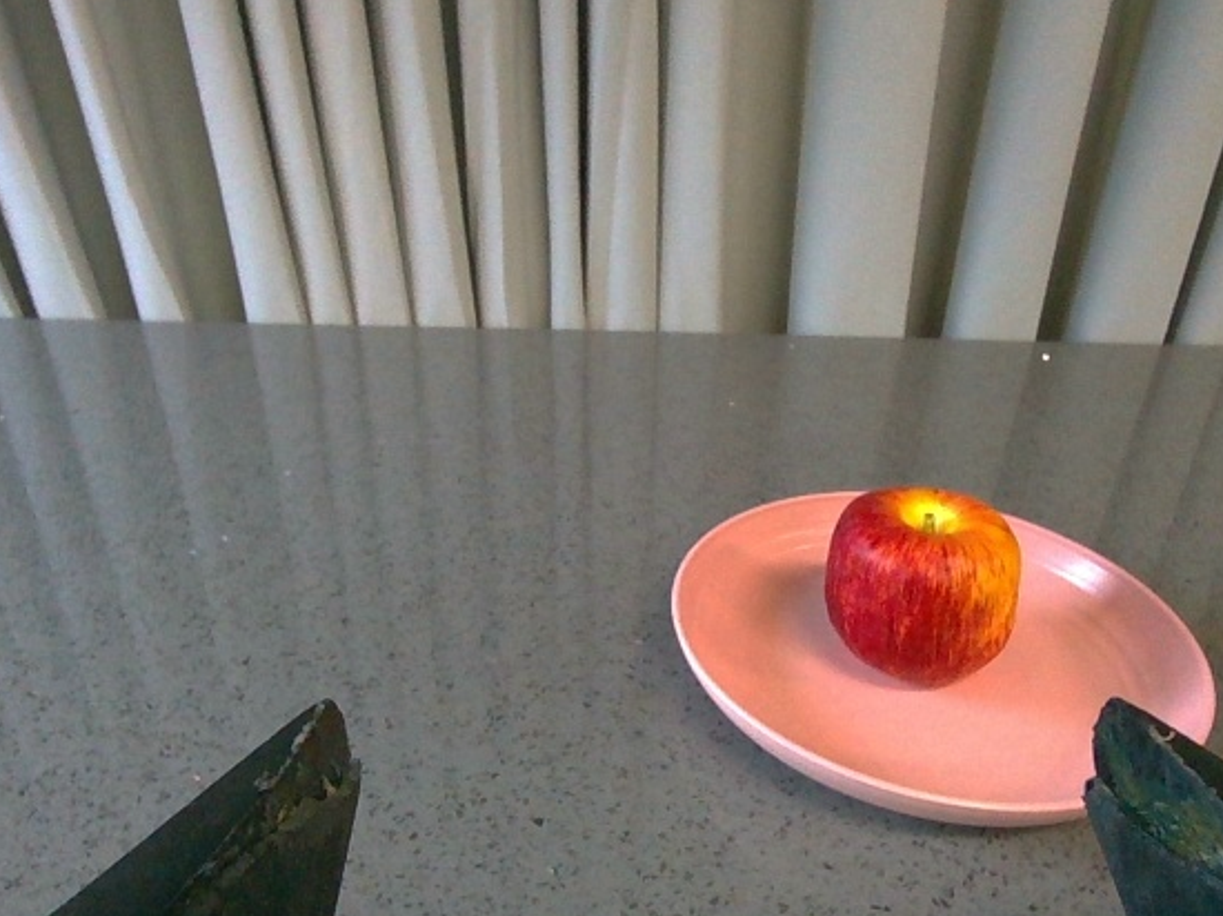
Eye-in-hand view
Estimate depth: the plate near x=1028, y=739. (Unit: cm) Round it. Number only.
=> 31
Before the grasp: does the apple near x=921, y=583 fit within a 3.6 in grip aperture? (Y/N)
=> Y
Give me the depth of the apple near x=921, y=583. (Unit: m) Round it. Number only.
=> 0.30
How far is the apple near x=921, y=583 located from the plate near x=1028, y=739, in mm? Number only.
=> 71
